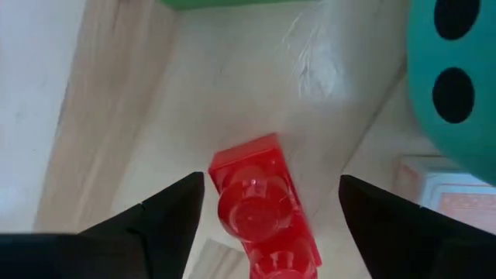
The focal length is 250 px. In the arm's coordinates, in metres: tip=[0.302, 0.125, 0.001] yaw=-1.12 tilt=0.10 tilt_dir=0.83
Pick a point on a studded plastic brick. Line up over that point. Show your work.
Studded plastic brick: pixel (260, 205)
Going straight down, the gripper lands at: (273, 182)
Offset right in the image ≈ -0.005 m
Offset up in the image ≈ -0.002 m
Image right, in the arm's axes = (cos(yaw), sin(yaw)) = (cos(-1.12), sin(-1.12)) = (0.436, -0.900)
Image up, in the arm's axes = (-sin(yaw), cos(yaw)) = (0.900, 0.436)
Move = offset right × image right + offset up × image up = -0.005 × (0.436, -0.900) + (-0.002) × (0.900, 0.436) = (-0.004, 0.004) m
Target = tip + move = (0.302, 0.125) + (-0.004, 0.004) = (0.298, 0.129) m
Length of the move = √((-0.004)² + 0.004²) = 0.006 m
Already lined up (within 0.02 m)? 0.006 < 0.02, so yes
